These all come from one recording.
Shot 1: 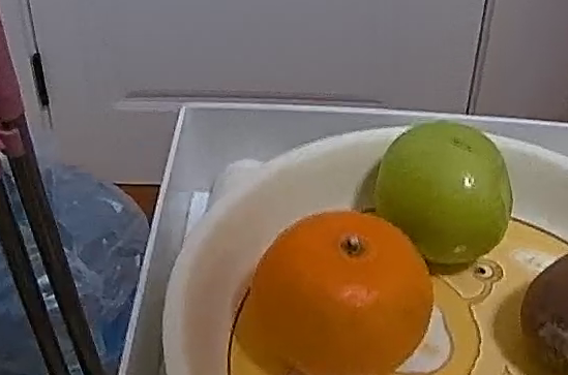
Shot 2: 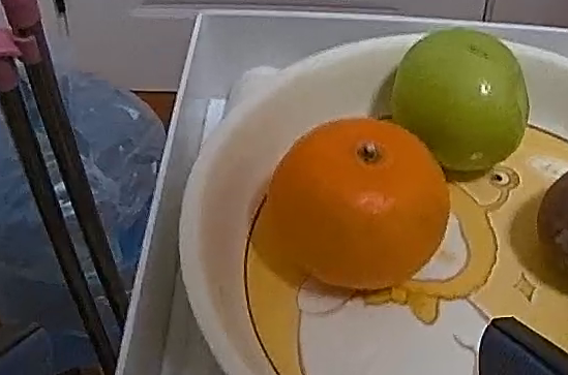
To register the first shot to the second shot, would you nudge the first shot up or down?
up

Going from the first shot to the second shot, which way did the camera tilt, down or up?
down

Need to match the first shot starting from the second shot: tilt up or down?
up

